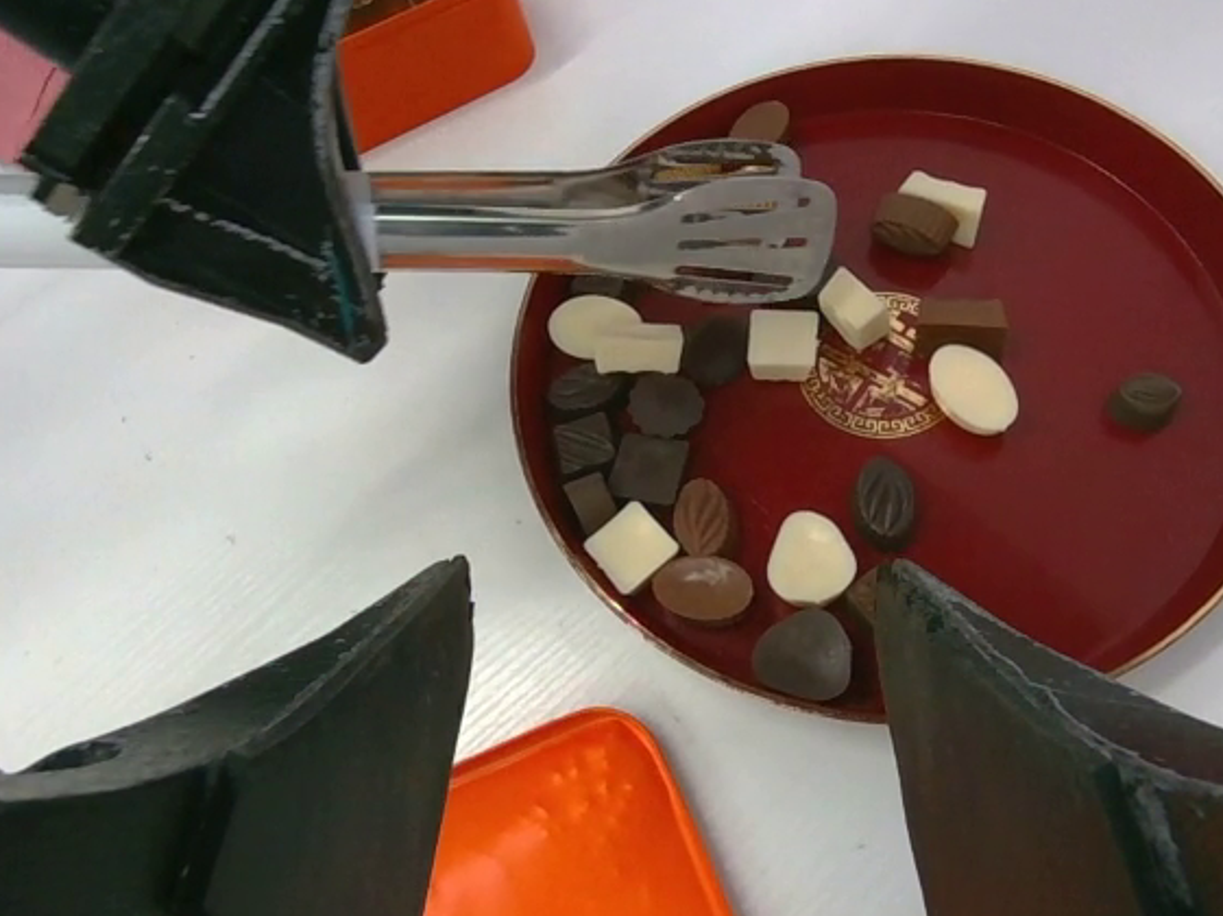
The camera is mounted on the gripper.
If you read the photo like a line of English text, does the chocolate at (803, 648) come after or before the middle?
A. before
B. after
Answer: B
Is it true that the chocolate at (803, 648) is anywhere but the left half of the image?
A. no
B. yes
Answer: B
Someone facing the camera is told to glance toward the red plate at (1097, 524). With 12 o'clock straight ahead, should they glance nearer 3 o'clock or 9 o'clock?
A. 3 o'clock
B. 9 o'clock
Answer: B
